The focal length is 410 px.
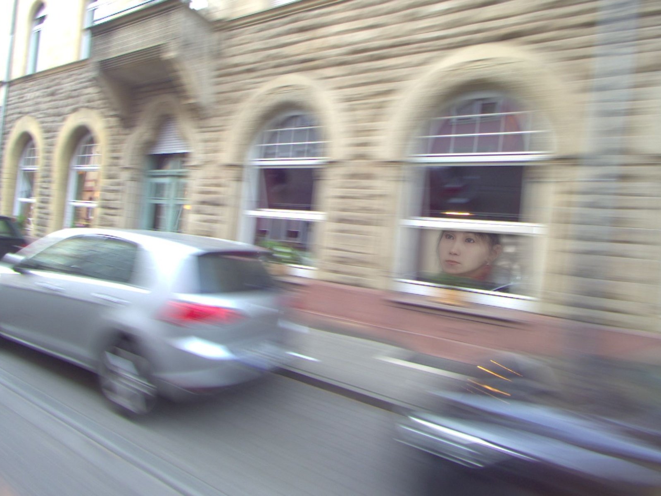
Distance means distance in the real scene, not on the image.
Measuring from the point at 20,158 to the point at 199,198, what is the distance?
889 cm

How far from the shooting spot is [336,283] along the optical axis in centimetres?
652

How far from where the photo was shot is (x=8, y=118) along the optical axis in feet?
42.8

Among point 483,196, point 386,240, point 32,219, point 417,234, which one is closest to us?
point 386,240

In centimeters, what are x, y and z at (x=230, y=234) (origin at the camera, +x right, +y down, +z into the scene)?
(-193, -26, 786)

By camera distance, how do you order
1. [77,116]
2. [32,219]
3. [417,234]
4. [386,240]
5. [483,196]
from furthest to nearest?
[483,196], [32,219], [77,116], [417,234], [386,240]

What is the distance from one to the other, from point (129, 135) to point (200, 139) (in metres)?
2.41

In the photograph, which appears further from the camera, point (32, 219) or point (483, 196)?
point (483, 196)

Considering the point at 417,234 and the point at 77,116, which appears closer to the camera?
the point at 417,234

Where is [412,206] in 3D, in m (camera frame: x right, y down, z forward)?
(1.34, -0.66, 6.68)

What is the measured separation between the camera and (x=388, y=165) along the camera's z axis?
6181 mm

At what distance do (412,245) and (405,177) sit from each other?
1.13m

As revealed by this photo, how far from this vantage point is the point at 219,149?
806 cm

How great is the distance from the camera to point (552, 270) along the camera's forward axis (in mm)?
4988

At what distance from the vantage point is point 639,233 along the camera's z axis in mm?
4573

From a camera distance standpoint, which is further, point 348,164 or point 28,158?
point 28,158

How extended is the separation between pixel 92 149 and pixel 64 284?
29.3ft

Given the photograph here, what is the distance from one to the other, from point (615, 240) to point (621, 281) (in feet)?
1.51

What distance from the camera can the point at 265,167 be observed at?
26.0 ft

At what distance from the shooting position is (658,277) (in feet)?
14.6

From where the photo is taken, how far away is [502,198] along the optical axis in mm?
15488

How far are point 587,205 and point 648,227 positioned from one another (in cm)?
64

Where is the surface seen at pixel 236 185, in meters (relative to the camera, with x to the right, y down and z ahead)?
(-1.80, -1.15, 7.85)
